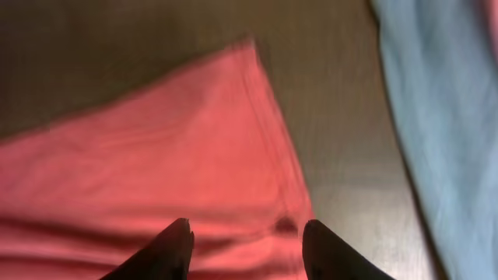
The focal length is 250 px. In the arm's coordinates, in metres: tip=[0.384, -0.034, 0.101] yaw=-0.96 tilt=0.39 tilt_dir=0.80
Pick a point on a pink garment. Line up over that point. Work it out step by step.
Pink garment: at (182, 152)
Where the gripper would land: (257, 175)
Offset right in the picture ≈ -0.062 m
Offset up in the picture ≈ 0.018 m
Picture right, in the arm's axes = (cos(yaw), sin(yaw)) = (cos(-0.96), sin(-0.96)) = (0.574, -0.819)
Picture up, in the arm's axes = (-sin(yaw), cos(yaw)) = (0.819, 0.574)
Move = offset right × picture right + offset up × picture up = -0.062 × (0.574, -0.819) + 0.018 × (0.819, 0.574) = (-0.021, 0.061) m
Goal = tip + move = (0.384, -0.034) + (-0.021, 0.061) = (0.363, 0.027) m
Length of the move = √((-0.021)² + 0.061²) = 0.065 m
Lined up to begin with (within 0.02 m)? 0.065 ≥ 0.02, so no
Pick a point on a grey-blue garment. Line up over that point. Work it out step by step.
Grey-blue garment: at (438, 58)
Where the gripper would land: (257, 175)
Offset right in the picture ≈ 0.128 m
Offset up in the picture ≈ 0.089 m
Picture right, in the arm's axes = (cos(yaw), sin(yaw)) = (cos(-0.96), sin(-0.96)) = (0.574, -0.819)
Picture up, in the arm's axes = (-sin(yaw), cos(yaw)) = (0.819, 0.574)
Move = offset right × picture right + offset up × picture up = 0.128 × (0.574, -0.819) + 0.089 × (0.819, 0.574) = (0.146, -0.054) m
Goal = tip + move = (0.384, -0.034) + (0.146, -0.054) = (0.530, -0.088) m
Length of the move = √(0.146² + (-0.054)²) = 0.156 m
Lined up to begin with (within 0.02 m)? 0.156 ≥ 0.02, so no
